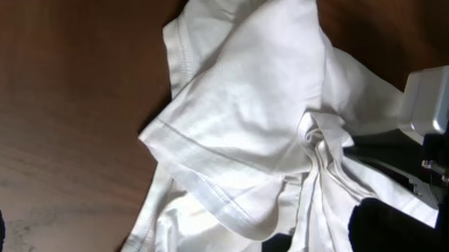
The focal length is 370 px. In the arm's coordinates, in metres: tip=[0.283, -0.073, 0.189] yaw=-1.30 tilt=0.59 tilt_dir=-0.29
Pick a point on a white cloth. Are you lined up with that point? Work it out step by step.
White cloth: at (275, 94)
Going straight down, the gripper lands at: (88, 141)
Error right in the image ≈ 0.152 m
Error up in the image ≈ 0.037 m
Image right, in the arm's axes = (cos(yaw), sin(yaw)) = (cos(-1.30), sin(-1.30)) = (0.267, -0.964)
Image up, in the arm's axes = (-sin(yaw), cos(yaw)) = (0.964, 0.267)
Move = error right × image right + error up × image up = 0.152 × (0.267, -0.964) + 0.037 × (0.964, 0.267) = (0.076, -0.137) m
Target = tip + move = (0.283, -0.073) + (0.076, -0.137) = (0.359, -0.210) m
Length of the move = √(0.076² + (-0.137)²) = 0.157 m
Lined up (within 0.02 m)? 0.157 ≥ 0.02, so no
